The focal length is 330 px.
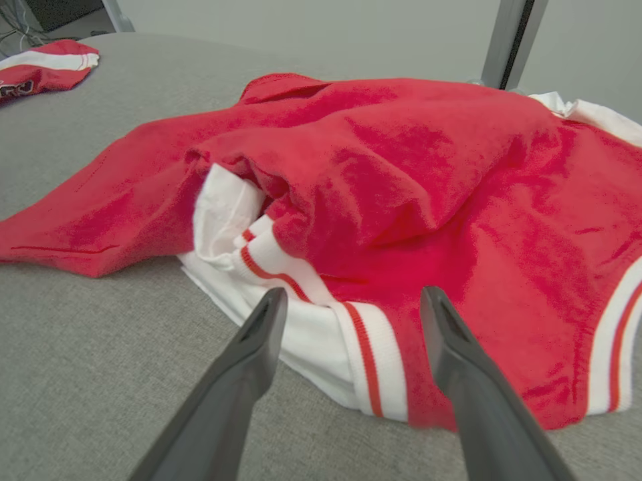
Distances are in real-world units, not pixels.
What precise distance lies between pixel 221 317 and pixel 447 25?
2.039 feet

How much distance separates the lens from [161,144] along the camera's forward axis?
21.1cm

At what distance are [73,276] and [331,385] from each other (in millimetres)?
151

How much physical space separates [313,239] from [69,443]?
12.8 cm

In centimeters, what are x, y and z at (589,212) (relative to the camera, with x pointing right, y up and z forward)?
(14.4, 1.5, 16.7)

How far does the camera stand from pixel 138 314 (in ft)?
0.53

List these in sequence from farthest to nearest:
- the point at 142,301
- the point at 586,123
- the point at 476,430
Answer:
the point at 586,123 > the point at 142,301 > the point at 476,430

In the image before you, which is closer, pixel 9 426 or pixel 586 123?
pixel 9 426

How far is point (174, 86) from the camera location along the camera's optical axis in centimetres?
32.7

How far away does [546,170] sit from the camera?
0.19 m

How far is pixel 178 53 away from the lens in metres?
0.40

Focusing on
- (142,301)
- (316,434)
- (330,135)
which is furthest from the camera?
(142,301)

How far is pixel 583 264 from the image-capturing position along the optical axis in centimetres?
14.3

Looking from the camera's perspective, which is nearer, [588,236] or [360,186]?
[360,186]

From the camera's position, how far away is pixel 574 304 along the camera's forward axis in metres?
0.14

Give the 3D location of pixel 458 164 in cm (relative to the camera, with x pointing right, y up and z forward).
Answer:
(6.4, 3.6, 15.2)

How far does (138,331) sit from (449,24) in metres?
0.64

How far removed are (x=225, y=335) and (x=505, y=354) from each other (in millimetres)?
119

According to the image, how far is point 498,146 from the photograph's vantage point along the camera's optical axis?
16.3 cm

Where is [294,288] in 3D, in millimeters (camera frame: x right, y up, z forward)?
(-11, -20, 134)

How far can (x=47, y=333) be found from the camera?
0.534 ft

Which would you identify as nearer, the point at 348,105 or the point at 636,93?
the point at 348,105

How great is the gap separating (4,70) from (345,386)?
0.46 m
